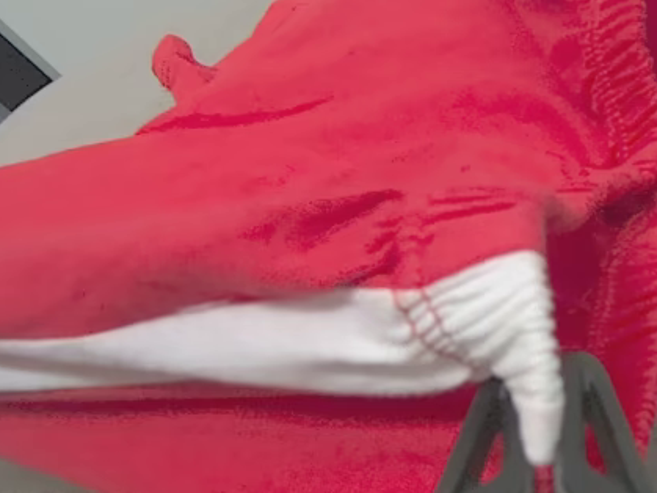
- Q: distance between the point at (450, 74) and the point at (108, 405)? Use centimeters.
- Approx. 12.7 centimeters
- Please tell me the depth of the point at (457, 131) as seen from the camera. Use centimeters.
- Approx. 20.7 centimeters
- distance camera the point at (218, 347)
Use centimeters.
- Approx. 15.3 centimeters
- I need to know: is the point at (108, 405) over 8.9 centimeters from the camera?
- Yes
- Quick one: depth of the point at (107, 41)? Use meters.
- Approx. 1.072 meters
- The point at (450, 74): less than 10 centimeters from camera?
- No
